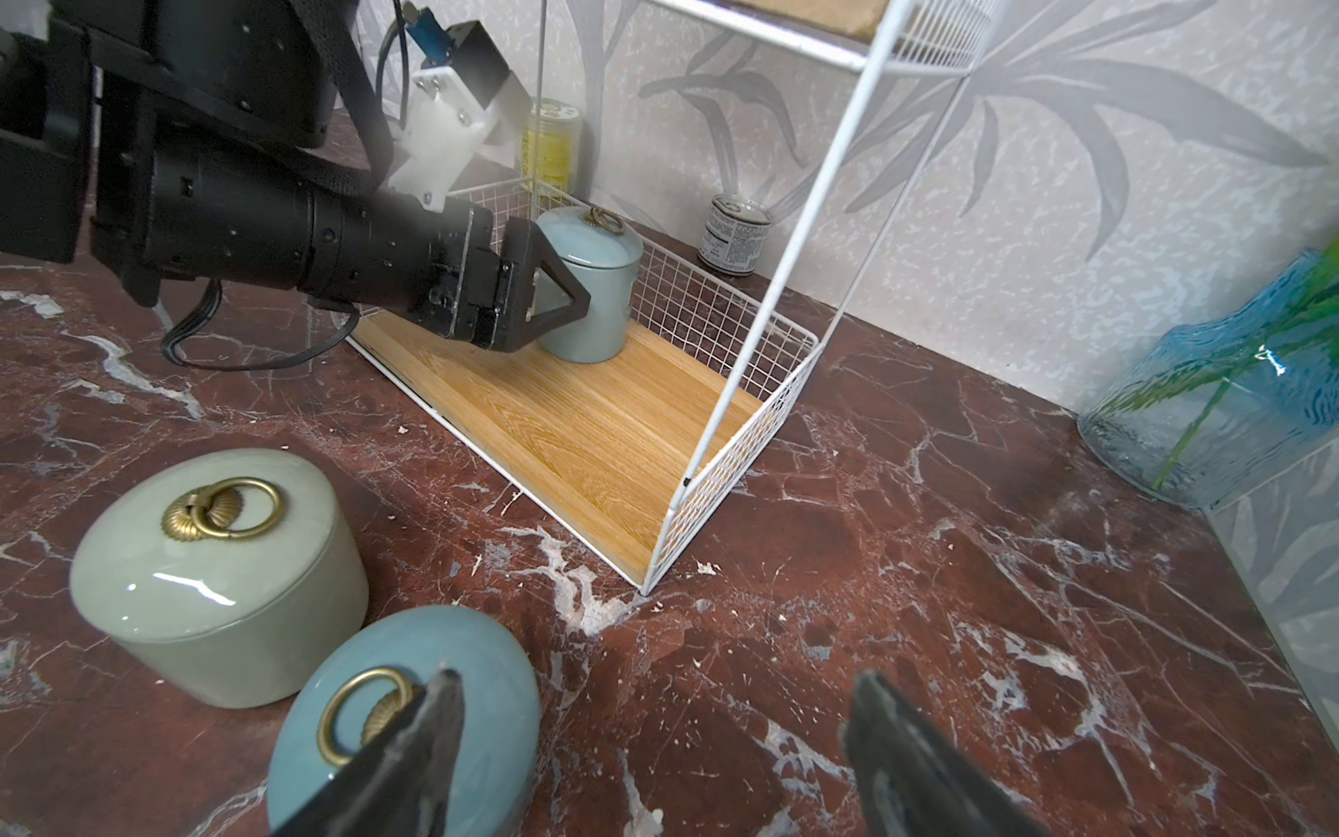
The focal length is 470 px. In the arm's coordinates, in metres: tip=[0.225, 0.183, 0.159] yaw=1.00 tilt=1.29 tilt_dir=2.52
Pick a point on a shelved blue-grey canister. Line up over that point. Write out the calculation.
Shelved blue-grey canister: at (593, 239)
Where the gripper would land: (598, 835)
Offset right in the picture ≈ -0.039 m
Offset up in the picture ≈ 0.292 m
Picture right, in the arm's axes = (cos(yaw), sin(yaw)) = (cos(1.00), sin(1.00)) = (0.540, 0.841)
Picture up, in the arm's axes = (-sin(yaw), cos(yaw)) = (-0.841, 0.540)
Move = offset right × picture right + offset up × picture up = -0.039 × (0.540, 0.841) + 0.292 × (-0.841, 0.540) = (-0.267, 0.125) m
Goal = tip + move = (0.225, 0.183) + (-0.267, 0.125) = (-0.042, 0.308) m
Length of the move = √((-0.267)² + 0.125²) = 0.295 m
Lined up to begin with (within 0.02 m)? 0.295 ≥ 0.02, so no
